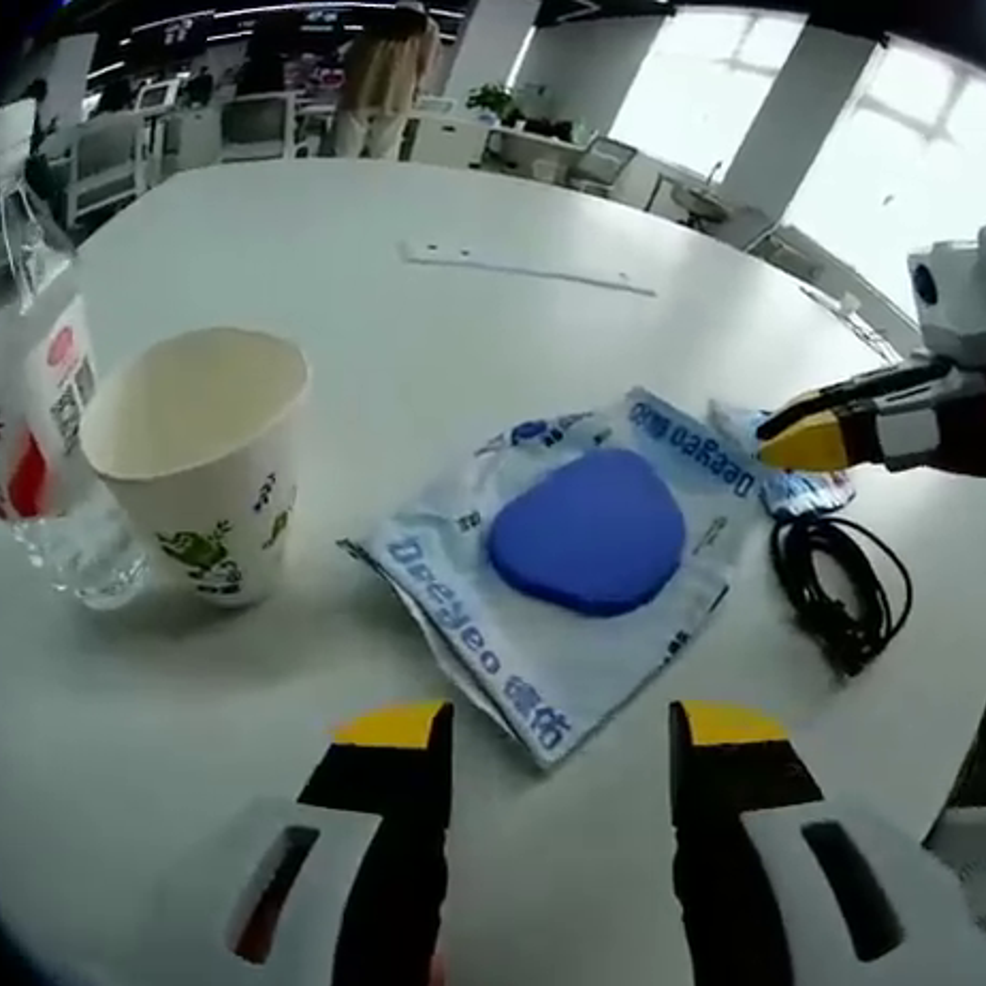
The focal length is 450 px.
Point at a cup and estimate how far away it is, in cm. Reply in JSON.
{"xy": [199, 491], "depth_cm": 8.4}
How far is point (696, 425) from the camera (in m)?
0.26
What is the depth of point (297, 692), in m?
0.12
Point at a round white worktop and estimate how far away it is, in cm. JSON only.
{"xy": [506, 321], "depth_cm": 31.9}
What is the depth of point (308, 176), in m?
0.48
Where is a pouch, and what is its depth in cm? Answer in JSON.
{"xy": [532, 666], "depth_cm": 15.5}
